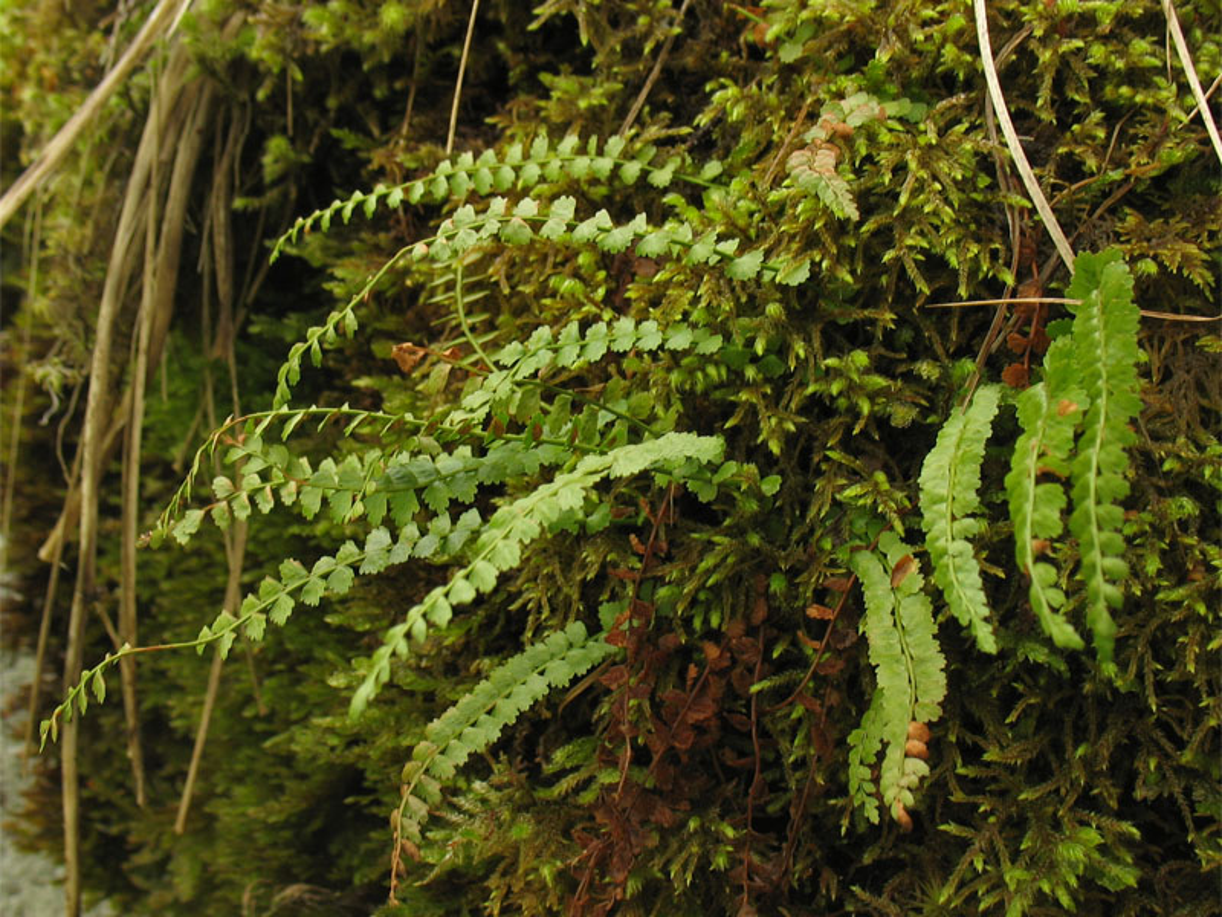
Q1. What depth does the camera see the young fern frond seen at <553, 233> at?
A1. 8.0 inches.

Q2. Estimate how far from the lens the point at <472, 109> is.
A2. 10.4 inches.

Q3. I want to know how far the point at <769, 630> is from the camera.
A3. 8.0 inches.

Q4. Is the separation between the point at <819, 338> and the camera under 4.7 inches?
A4. Nope.

Q5. Find the depth of the point at <1147, 152>.
A5. 7.8 inches.

Q6. Straight-line distance, the young fern frond seen at <553, 233> to the point at <769, 630>?
A6. 3.2 inches.

